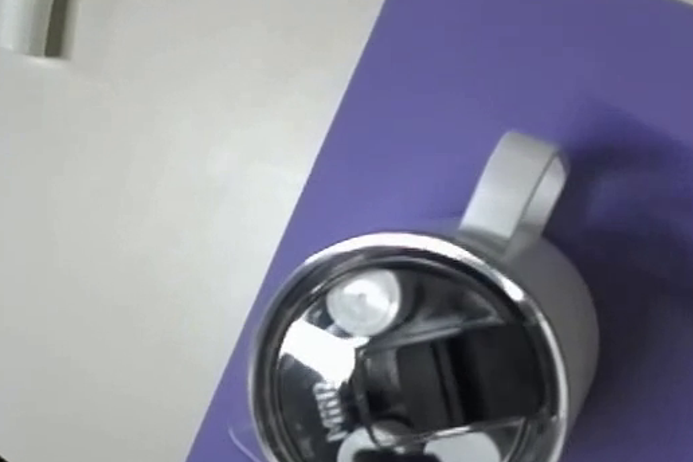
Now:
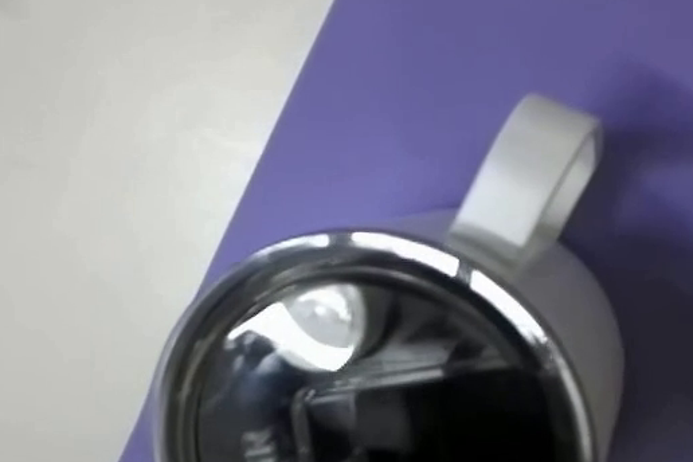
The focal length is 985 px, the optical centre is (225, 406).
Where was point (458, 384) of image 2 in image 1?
[469, 338]
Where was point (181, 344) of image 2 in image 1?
[268, 318]
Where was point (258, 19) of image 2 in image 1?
[300, 75]
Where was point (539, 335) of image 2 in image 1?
[525, 299]
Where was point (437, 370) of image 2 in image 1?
[454, 328]
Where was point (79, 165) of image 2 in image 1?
[158, 196]
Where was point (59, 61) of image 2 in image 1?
[140, 114]
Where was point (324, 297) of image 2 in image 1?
[370, 280]
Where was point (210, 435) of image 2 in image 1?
[288, 387]
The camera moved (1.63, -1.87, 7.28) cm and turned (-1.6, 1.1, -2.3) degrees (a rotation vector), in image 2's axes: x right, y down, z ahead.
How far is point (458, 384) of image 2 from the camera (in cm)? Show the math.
In image 1: (469, 338)
Lens distortion: small
Corrected for the turn = (469, 338) rotated by (1.6, -1.1, 2.3) degrees = (453, 320)
Parallax in y = 320 - 384 = -64 px
Pixels from centre = 320 - 406 = -86 px
Depth = (focal length × move down - pixels from centre × move ahead) / parallax = (985 × (-1.87) - (-86) × 7.28) / (-64) = (-1841.95 - (-626.08)) / (-64) = -1215.87 / (-64) = 19.0 cm
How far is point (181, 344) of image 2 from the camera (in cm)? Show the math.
In image 1: (268, 318)
Lens distortion: small
Corrected for the turn = (268, 318) rotated by (1.6, -1.1, 2.3) degrees = (253, 292)
Parallax in x = 253 - 181 = 72 px
Pixels from centre = 253 - 225 = 28 px
Depth = (focal length × move right - pixels from centre × move ahead) / parallax = (985 × 1.63 - 28 × 7.28) / 72 = (1605.55 - 203.84) / 72 = 1401.71 / 72 = 19.5 cm
